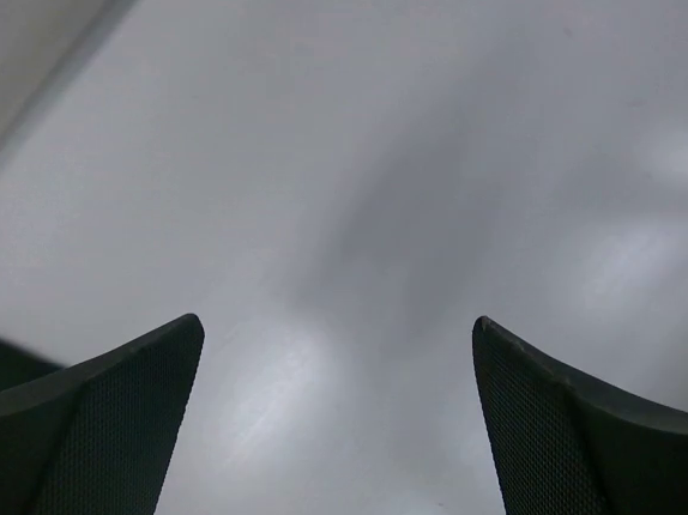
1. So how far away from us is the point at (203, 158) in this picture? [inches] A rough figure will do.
18
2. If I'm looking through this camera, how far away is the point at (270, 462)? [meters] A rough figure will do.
0.44
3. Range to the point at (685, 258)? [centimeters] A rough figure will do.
45
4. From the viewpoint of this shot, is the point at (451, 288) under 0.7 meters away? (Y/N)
Y
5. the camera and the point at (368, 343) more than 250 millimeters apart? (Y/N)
Y
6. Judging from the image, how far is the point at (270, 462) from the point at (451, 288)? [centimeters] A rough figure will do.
24
